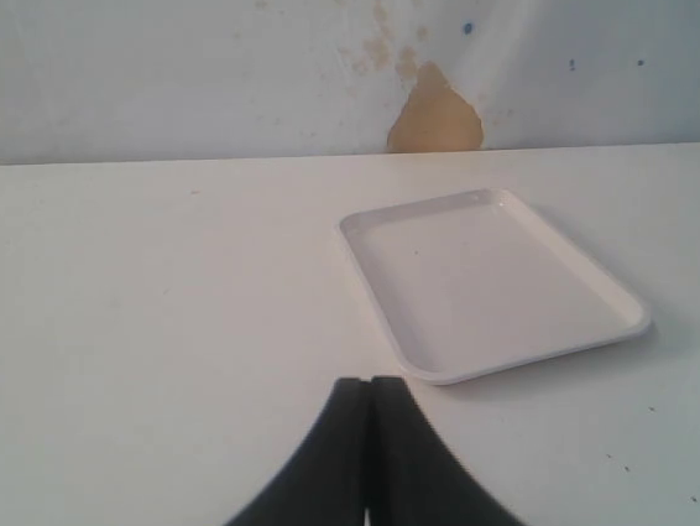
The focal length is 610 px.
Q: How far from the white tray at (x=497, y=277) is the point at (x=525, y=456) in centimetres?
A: 18.1 cm
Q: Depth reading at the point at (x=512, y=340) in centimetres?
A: 42.7 cm
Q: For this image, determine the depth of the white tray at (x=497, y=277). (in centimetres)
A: 49.6 cm
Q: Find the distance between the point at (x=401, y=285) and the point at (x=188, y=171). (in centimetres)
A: 35.5 cm
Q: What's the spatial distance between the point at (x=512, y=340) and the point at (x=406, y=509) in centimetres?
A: 37.1 cm
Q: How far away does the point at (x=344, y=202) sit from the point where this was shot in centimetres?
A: 63.6 cm
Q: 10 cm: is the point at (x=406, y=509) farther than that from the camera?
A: no
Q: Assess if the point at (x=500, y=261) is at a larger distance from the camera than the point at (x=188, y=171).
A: no
